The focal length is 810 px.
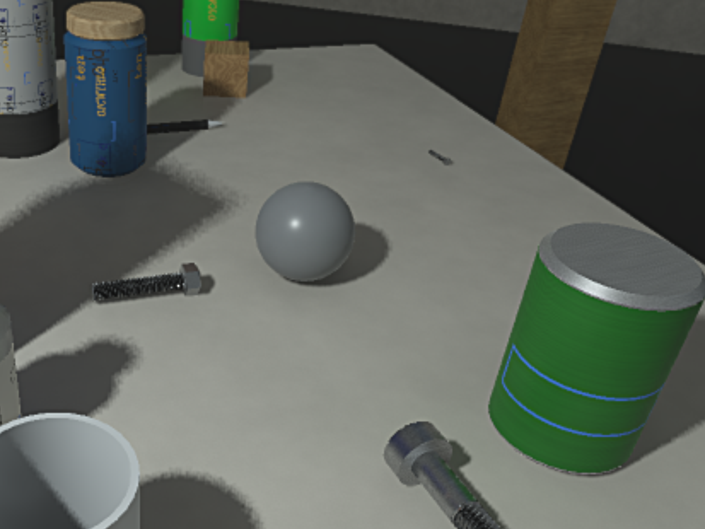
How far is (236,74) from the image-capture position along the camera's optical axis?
0.827m

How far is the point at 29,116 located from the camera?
647 millimetres

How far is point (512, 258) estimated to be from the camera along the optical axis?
62.5 cm

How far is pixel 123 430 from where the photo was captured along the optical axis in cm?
40.9

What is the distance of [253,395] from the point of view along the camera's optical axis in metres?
0.450

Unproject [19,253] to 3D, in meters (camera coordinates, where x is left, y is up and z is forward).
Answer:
(0.232, 0.008, 0.536)

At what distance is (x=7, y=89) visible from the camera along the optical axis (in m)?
0.627

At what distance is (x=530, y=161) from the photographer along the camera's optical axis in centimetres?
78.6

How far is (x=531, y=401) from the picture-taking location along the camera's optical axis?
42.6 centimetres

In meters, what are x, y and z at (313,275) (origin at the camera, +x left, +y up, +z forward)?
(0.027, -0.007, 0.535)

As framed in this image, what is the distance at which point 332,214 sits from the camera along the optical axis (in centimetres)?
52.3
